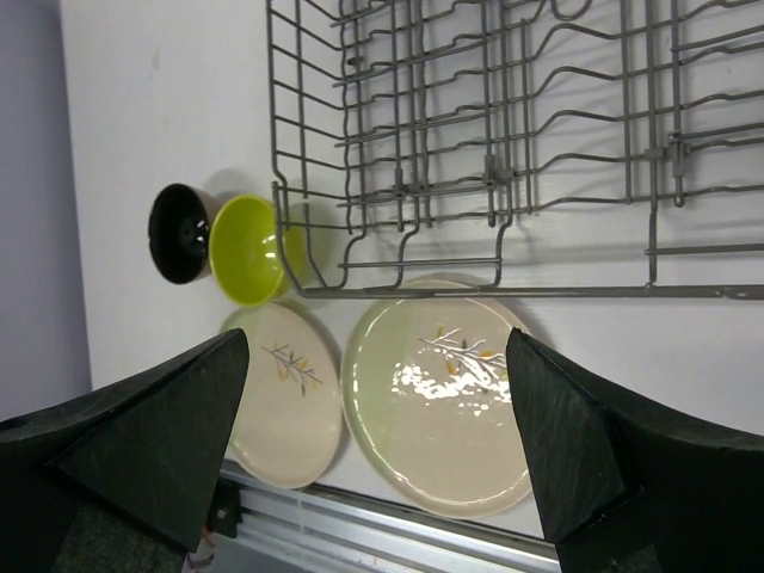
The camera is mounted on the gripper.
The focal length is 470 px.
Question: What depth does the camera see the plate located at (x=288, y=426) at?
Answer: ~518 mm

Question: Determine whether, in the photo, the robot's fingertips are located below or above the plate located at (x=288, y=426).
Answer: above

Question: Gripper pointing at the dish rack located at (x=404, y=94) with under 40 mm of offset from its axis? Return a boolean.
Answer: false

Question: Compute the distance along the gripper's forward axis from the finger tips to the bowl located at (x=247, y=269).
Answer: ~253 mm

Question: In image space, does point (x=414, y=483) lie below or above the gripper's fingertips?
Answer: below

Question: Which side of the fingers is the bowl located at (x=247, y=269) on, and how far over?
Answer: 152 mm to the left

